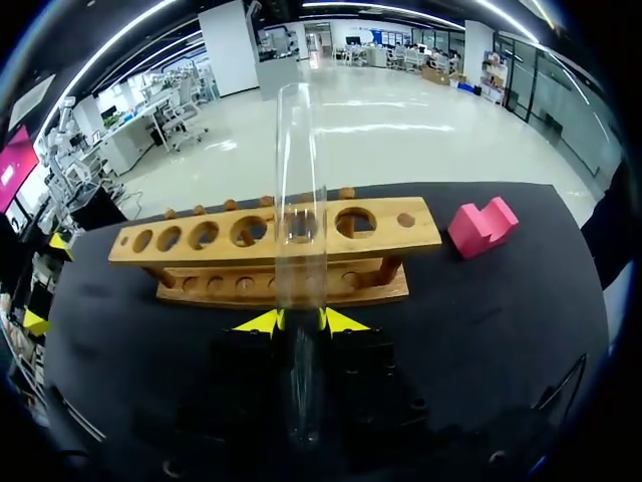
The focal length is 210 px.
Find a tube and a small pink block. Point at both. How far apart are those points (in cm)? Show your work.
Tube: at (299, 200), depth ~ 9.1 cm
Small pink block: at (475, 230), depth ~ 15.1 cm
Offset across the image ~ 15.9 cm
Depth offset = 15.1 - 9.1 = 6.0 cm
Total distance = sqrt(offset across the image**2 + depth offset**2) = sqrt(15.9**2 + 6.0**2) = 17.0 cm
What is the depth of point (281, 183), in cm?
9.4
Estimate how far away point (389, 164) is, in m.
1.63
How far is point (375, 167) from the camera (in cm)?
162.1
